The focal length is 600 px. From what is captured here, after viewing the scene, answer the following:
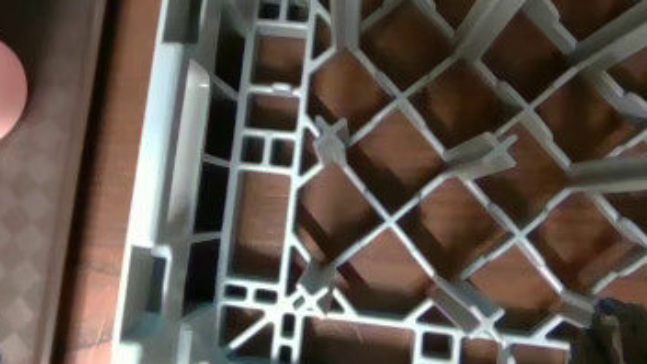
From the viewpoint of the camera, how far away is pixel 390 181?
28.3 cm

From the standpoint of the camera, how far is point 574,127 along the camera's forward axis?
0.914 ft

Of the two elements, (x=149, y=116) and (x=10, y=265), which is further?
(x=10, y=265)

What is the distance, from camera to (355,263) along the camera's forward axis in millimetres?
282

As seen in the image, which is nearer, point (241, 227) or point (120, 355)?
point (120, 355)

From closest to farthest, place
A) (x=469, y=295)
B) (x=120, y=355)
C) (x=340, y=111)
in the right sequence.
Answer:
1. (x=120, y=355)
2. (x=469, y=295)
3. (x=340, y=111)

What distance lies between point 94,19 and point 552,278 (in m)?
0.248

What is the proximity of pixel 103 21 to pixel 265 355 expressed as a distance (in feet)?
0.593

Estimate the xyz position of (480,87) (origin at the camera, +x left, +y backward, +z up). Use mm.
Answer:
(-73, -282, 45)

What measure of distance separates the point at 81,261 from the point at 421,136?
0.570ft

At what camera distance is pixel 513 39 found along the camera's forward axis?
0.281m

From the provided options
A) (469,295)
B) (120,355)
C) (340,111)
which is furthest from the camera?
(340,111)

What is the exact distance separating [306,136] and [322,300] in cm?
7.4

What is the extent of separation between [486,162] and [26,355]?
23.0 cm

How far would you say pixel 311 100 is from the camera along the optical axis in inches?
11.20

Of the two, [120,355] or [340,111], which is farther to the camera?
[340,111]

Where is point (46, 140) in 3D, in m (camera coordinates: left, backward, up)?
(0.137, -0.286, 0.020)

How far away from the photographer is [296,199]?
279mm

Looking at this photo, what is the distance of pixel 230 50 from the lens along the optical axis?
265 millimetres

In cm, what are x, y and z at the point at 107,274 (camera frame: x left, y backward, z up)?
(10.4, -28.4, -4.4)

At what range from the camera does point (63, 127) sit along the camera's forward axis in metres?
0.286

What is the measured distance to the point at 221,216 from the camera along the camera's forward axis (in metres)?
0.276

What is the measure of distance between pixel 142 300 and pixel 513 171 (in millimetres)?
175
